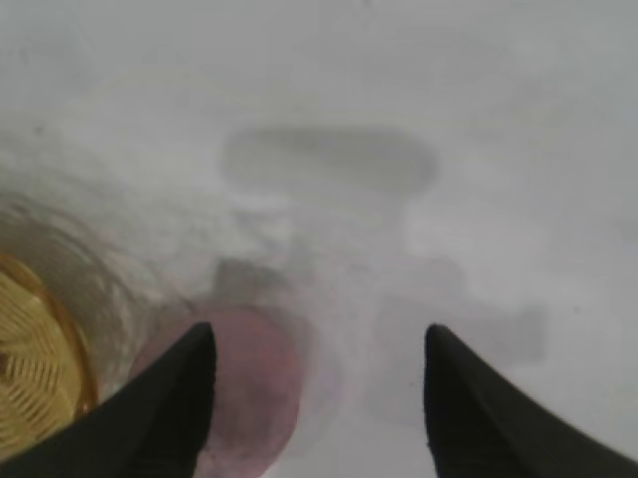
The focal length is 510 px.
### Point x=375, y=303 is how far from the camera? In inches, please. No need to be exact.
roughly 8 in

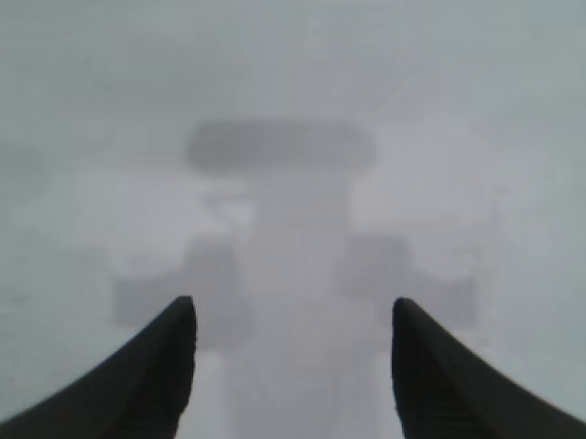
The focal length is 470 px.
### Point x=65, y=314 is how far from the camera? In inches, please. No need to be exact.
roughly 8 in

